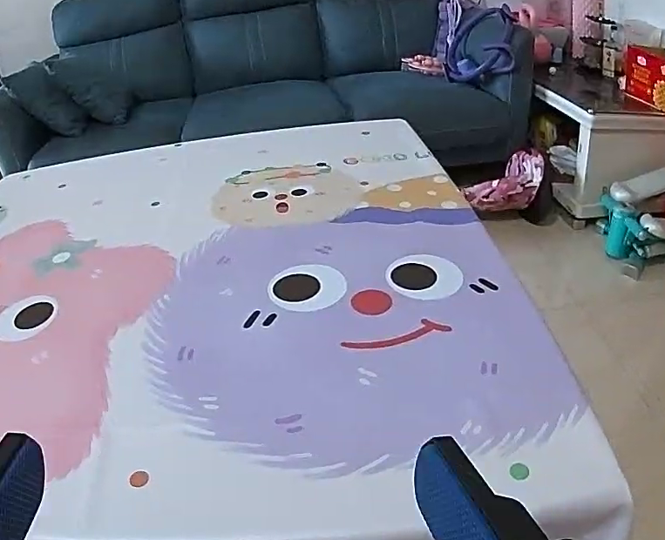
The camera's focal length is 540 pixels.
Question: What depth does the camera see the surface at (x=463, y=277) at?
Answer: about 0.54 m

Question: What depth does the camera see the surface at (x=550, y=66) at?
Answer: about 2.36 m

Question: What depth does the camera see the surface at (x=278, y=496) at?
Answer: about 0.35 m

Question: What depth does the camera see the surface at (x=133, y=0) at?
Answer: about 2.07 m

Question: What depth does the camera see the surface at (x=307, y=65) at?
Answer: about 2.33 m

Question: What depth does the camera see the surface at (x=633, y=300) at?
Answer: about 1.65 m

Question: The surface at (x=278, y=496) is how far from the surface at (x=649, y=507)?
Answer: about 1.16 m

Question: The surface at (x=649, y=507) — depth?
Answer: about 1.04 m

